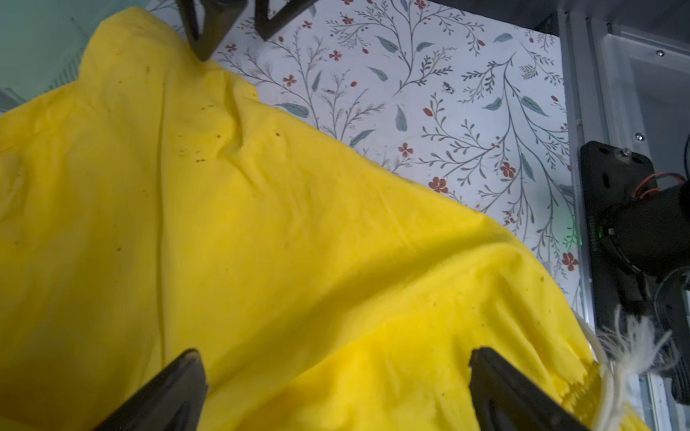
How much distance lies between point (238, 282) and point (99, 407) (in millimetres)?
106

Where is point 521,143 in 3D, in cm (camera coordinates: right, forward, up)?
(18.5, 29.4, 7.2)

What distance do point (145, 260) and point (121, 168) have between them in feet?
0.262

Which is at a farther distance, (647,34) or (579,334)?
(647,34)

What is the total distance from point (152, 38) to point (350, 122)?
194mm

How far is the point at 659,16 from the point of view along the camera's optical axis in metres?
0.367

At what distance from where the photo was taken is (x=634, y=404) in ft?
0.736

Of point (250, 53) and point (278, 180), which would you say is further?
point (250, 53)

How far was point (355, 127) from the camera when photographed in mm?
277

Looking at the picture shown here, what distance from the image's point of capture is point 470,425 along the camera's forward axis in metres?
0.177

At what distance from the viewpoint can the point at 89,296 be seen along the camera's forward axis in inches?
7.45

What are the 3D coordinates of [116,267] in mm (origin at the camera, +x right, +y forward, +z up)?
(-170, 200, -36)

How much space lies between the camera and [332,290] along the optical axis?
211 mm

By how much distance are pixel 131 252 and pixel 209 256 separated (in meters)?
0.058

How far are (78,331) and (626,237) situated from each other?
428mm

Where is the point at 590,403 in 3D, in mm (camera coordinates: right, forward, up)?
(141, 168, -101)

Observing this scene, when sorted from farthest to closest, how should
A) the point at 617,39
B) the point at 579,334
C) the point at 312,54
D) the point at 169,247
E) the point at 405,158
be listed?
the point at 617,39 → the point at 312,54 → the point at 405,158 → the point at 169,247 → the point at 579,334

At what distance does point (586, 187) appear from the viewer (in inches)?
11.12

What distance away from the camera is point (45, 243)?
194mm

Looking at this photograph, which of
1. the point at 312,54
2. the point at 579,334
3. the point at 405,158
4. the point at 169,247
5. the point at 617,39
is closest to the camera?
the point at 579,334

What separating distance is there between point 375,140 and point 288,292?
0.521 ft

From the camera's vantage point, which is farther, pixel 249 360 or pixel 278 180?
pixel 278 180

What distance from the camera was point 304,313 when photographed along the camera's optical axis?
20.7cm
